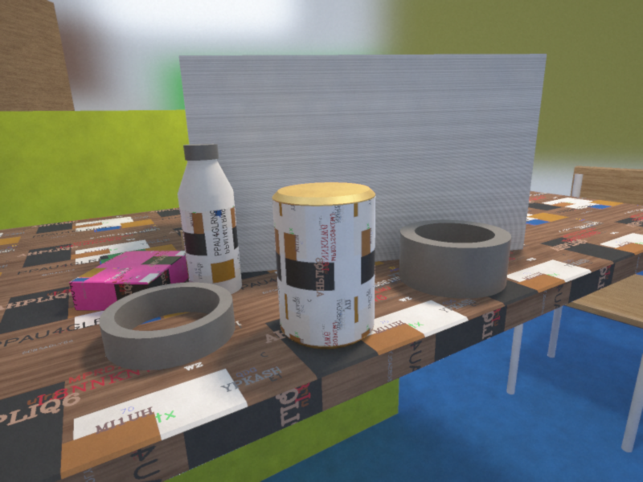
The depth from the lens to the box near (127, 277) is 35.5 cm.
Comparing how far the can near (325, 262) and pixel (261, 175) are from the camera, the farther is pixel (261, 175).
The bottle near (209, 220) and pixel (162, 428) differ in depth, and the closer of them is pixel (162, 428).
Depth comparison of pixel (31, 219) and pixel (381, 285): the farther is pixel (31, 219).
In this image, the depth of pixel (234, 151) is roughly 40.1 cm.
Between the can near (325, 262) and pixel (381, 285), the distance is 14.5 cm.
